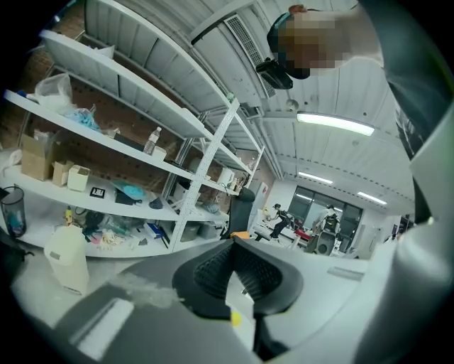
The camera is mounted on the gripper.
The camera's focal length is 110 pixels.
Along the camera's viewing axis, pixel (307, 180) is 4.23 m out.
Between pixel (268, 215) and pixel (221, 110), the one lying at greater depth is pixel (268, 215).
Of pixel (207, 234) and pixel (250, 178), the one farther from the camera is pixel (250, 178).
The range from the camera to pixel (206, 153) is 0.95 m.
